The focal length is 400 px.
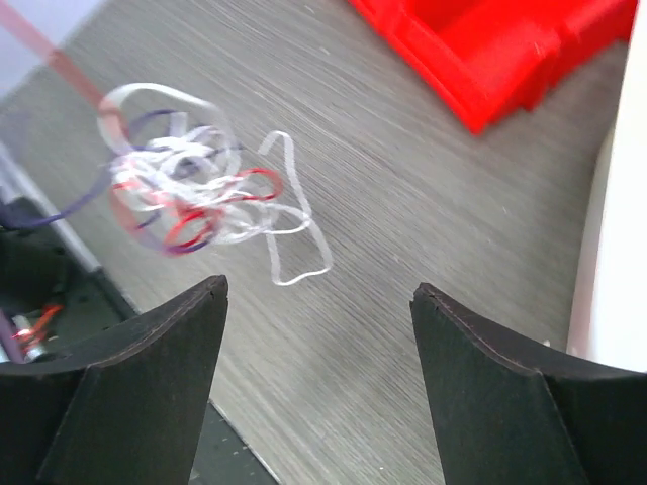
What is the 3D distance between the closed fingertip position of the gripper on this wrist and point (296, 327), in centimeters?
15.7

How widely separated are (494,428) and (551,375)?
2.2cm

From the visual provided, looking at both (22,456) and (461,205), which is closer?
(22,456)

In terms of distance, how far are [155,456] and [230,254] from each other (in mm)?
245

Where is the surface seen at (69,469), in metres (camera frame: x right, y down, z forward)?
(-0.042, 0.037, 0.065)

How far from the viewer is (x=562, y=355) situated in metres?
0.082

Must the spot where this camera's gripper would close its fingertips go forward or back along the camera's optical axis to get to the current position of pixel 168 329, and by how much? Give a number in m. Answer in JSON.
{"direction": "back", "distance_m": 0.054}

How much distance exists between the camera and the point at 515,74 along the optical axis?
9.66 inches

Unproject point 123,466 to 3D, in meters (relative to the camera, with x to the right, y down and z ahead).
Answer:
(-0.040, 0.045, 0.078)

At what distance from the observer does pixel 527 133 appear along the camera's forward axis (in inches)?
11.67

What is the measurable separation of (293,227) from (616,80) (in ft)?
0.876

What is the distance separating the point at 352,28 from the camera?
364 millimetres

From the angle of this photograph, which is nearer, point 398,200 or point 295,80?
point 398,200

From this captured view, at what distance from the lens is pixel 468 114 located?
0.278 meters

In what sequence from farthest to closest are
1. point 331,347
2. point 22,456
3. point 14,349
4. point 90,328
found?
point 14,349
point 90,328
point 331,347
point 22,456

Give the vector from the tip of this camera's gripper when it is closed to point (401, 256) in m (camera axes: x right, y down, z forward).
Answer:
(0.060, -0.008, 0.144)

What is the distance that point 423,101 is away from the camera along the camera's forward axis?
0.325 m

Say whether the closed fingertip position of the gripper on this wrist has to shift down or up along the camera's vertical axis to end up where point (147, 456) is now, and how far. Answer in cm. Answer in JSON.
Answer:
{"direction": "down", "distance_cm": 2.9}

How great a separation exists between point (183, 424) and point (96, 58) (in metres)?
0.473

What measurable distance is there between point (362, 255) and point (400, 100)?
5.37 inches

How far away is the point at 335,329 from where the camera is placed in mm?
291

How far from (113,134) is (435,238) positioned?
333 mm

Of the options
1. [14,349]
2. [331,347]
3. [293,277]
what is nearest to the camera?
[331,347]

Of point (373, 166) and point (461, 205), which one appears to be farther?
point (373, 166)

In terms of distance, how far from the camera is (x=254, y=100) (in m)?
0.368

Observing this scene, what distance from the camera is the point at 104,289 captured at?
1.134 ft

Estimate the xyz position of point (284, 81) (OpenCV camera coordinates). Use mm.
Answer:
(-38, -149, 365)
